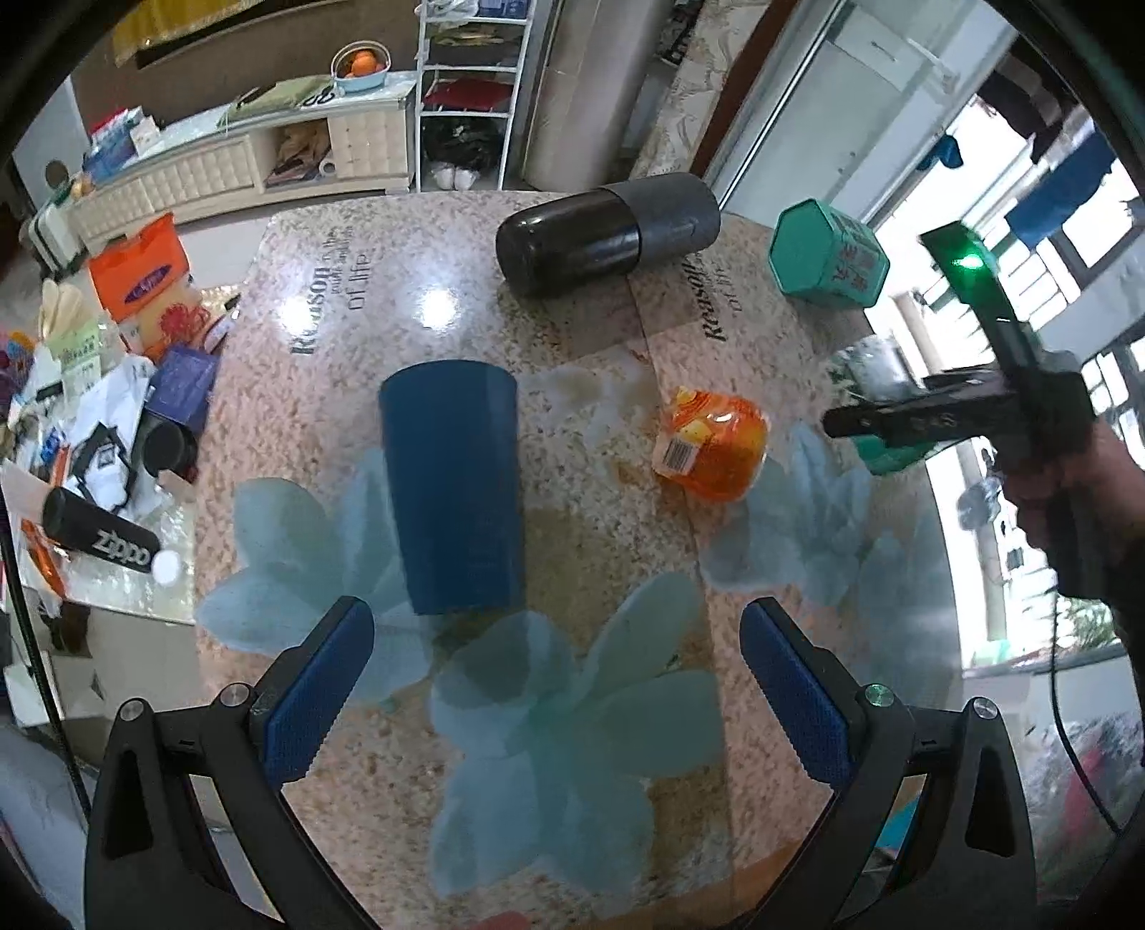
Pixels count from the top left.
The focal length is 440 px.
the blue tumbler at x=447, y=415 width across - 0.06 meters
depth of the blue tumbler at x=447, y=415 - 0.19 meters
